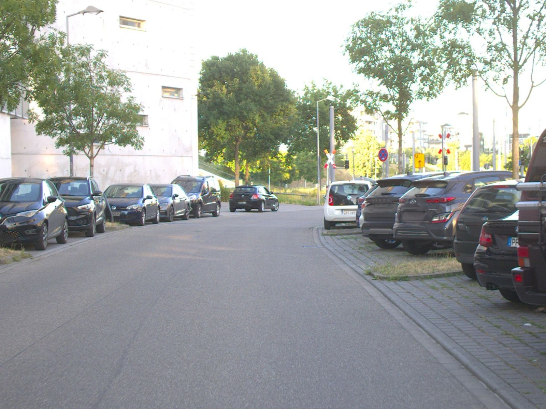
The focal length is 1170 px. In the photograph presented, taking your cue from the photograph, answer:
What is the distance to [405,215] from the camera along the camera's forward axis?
22.4 metres

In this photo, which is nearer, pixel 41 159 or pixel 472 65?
pixel 472 65

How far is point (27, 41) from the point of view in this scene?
23.2 m

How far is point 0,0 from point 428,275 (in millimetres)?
9273

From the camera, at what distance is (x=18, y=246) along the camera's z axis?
22952mm

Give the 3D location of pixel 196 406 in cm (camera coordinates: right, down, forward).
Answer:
(-52, 137, 797)

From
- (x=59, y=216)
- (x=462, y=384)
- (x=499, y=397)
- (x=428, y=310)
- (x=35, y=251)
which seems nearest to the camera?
(x=499, y=397)

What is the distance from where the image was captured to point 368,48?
33934mm

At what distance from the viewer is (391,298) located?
15.1 metres

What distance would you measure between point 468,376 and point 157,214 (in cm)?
3207

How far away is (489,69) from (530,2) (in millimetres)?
1597

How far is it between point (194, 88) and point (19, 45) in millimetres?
37375

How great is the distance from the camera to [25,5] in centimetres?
2103

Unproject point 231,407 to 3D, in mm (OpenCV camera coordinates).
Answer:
(-282, 1374, 7953)

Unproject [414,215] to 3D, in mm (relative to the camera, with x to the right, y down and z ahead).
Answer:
(2648, 202, 21944)

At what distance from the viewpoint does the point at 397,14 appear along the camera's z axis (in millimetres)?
35155

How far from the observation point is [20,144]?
45516mm

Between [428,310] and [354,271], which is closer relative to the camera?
[428,310]

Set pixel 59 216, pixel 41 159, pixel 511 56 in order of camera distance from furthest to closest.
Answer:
pixel 41 159, pixel 59 216, pixel 511 56

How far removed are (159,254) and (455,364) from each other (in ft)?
47.5

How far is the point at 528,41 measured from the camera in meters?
19.9

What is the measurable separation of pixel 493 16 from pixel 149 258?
7.88 m

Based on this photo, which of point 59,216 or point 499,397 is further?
point 59,216
